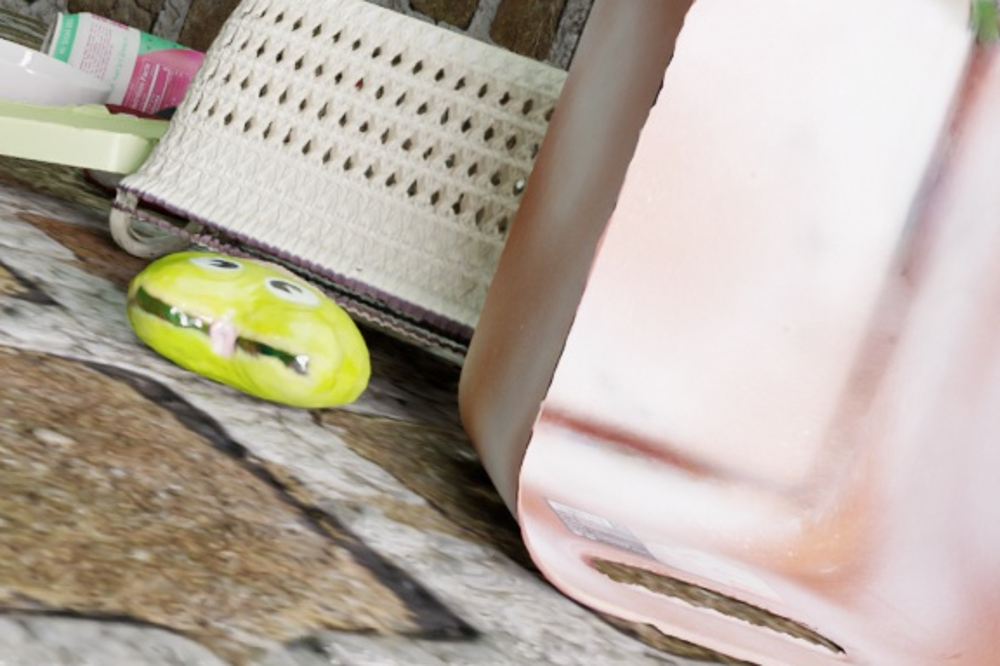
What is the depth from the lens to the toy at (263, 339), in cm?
57.6
